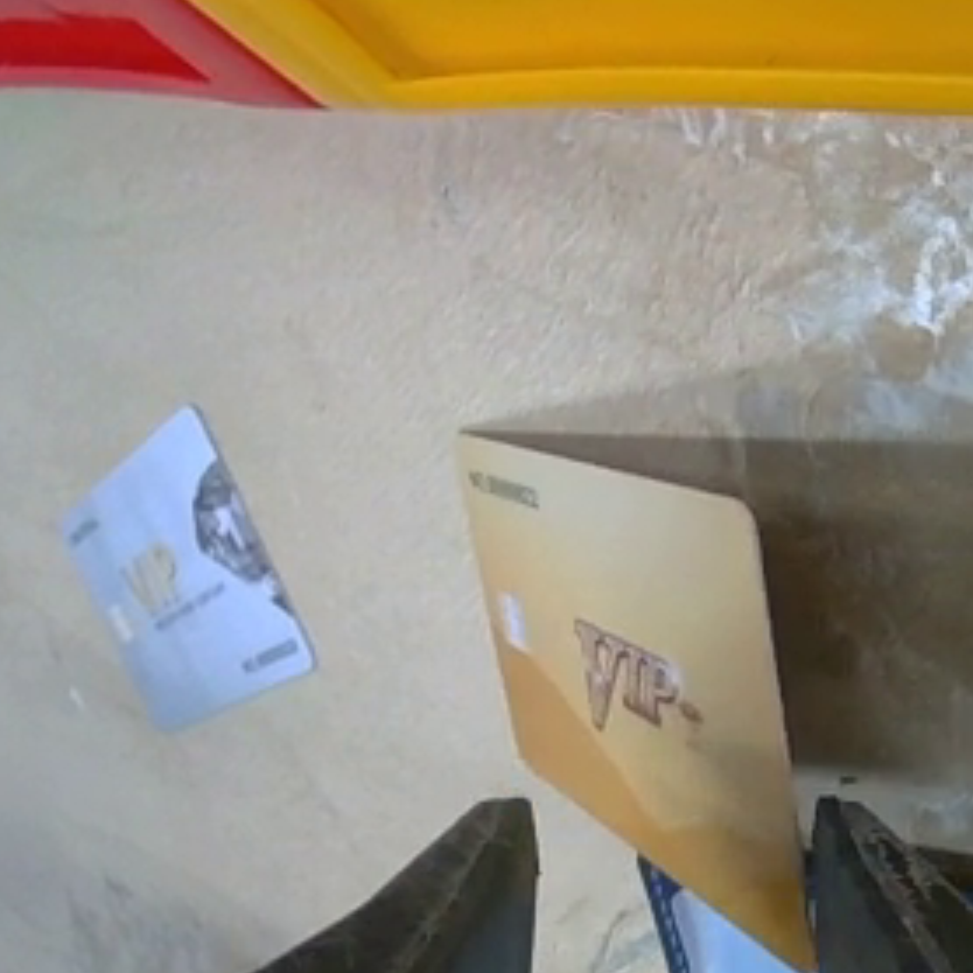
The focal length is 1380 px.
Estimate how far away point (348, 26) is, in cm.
12.4
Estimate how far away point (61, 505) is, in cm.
30.7
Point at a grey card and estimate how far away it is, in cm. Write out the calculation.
Pixel: (166, 544)
Opposite edges: (125, 462), (242, 697)
Span in the image = sqrt((242 - 125)^2 + (697 - 462)^2) = 263 px
Actual span ≈ 5.3 cm
Depth = focal length * actual span / span in the image = 1380 * 5.3 / 263 = 27.8 cm
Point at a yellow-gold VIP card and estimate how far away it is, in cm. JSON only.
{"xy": [624, 586], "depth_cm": 17.4}
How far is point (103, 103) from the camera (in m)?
0.232
